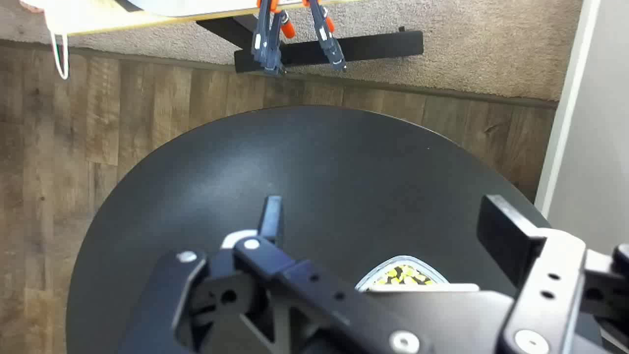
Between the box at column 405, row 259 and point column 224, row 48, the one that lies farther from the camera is point column 224, row 48.
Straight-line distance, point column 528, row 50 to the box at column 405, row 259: 107.9 centimetres.
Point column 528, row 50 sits 128.0 centimetres from the camera.
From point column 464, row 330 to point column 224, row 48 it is 152.1 centimetres.
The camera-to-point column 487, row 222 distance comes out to 15.4 centimetres.
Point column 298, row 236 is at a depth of 66.9 centimetres.
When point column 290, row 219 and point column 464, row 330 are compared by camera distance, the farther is point column 290, row 219.
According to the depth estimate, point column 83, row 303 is 75.9 centimetres from the camera.
